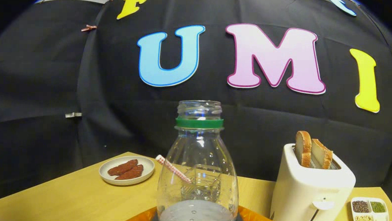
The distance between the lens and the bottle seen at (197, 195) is 85 millimeters.
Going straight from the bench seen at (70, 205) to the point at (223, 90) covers 627 millimeters.
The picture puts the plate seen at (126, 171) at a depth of 484 millimeters.
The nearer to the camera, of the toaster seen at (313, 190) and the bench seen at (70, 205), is the toaster.
